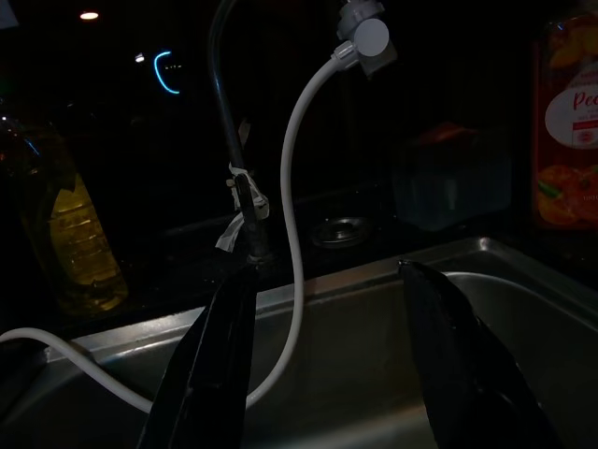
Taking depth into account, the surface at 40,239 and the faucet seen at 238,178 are 23.6 centimeters apart.
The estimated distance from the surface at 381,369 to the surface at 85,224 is 36.8 centimeters.
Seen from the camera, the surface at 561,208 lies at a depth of 36.7 centimeters.
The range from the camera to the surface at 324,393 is 42.2 centimeters.
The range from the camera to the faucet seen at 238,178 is 37.5 centimeters.
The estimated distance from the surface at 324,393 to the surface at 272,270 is 15.0 centimeters.
